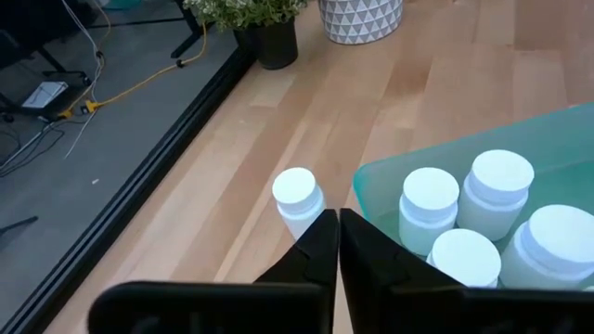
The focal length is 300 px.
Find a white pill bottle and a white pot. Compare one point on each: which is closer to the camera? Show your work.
White pill bottle: pixel (298, 194), depth ≈ 22.8 cm
White pot: pixel (359, 21), depth ≈ 43.9 cm
Compare the depths: 22.8 < 43.9
Answer: white pill bottle
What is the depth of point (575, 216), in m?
0.17
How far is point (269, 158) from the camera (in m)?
0.36
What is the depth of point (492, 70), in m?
0.36
